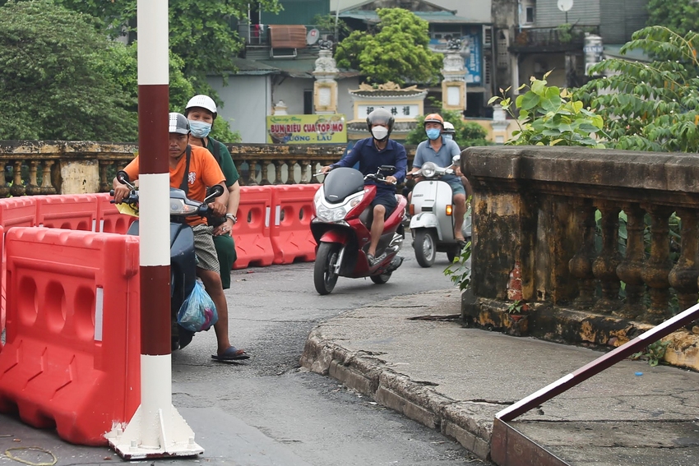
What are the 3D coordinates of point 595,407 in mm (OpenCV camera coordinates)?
(1116, 790, 8536)

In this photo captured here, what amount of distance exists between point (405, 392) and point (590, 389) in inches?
37.3

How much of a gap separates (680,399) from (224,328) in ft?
12.3

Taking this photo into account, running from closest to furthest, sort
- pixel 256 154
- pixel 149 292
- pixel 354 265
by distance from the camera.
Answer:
pixel 149 292, pixel 354 265, pixel 256 154

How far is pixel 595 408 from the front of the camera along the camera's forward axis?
851 cm

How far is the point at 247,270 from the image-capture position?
808 inches

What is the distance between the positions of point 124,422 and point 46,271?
123 cm

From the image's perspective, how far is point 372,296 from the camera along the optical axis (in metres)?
17.0

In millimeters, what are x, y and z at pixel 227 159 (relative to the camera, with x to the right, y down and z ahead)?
(-819, -491, 12626)

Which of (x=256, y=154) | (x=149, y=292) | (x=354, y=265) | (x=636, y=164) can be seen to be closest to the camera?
(x=149, y=292)

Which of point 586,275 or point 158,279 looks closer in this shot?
point 158,279

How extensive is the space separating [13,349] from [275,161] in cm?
1988

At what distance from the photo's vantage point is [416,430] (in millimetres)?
8899

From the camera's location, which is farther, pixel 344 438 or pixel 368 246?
pixel 368 246

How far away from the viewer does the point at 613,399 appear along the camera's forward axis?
8740 mm

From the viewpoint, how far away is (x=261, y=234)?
2177 cm

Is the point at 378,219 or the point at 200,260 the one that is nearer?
the point at 200,260

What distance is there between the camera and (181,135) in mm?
10991

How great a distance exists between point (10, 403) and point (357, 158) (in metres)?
8.97

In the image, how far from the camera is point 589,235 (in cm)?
1121

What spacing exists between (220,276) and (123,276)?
141 inches

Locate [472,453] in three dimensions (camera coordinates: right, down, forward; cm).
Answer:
(54, 96, 824)

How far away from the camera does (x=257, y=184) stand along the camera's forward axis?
94.3 ft
